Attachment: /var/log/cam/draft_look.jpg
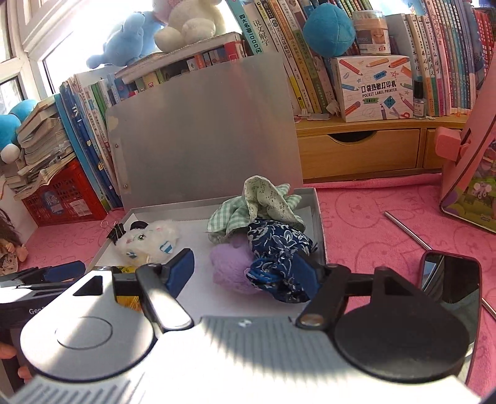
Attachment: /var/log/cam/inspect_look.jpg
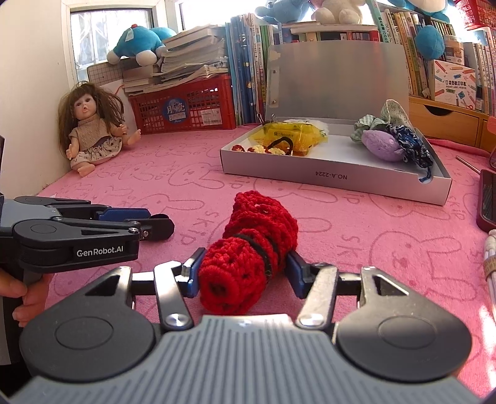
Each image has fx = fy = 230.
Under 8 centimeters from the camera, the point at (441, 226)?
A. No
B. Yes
A. No
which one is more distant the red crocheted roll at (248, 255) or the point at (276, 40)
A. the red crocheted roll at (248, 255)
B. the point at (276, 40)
B. the point at (276, 40)
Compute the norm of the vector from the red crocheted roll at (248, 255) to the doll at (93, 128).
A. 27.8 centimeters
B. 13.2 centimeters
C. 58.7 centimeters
C. 58.7 centimeters
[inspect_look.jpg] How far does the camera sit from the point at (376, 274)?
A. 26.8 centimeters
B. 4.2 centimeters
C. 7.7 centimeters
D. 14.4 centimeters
C. 7.7 centimeters
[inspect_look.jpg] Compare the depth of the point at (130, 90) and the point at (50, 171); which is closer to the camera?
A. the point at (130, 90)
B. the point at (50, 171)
B. the point at (50, 171)
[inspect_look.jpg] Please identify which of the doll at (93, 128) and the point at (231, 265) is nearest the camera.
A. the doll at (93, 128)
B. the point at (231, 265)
B. the point at (231, 265)
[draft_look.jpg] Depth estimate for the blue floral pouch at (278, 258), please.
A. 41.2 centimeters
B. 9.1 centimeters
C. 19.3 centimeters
C. 19.3 centimeters
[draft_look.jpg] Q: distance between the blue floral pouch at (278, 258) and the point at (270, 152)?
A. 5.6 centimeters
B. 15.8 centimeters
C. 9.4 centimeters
B. 15.8 centimeters
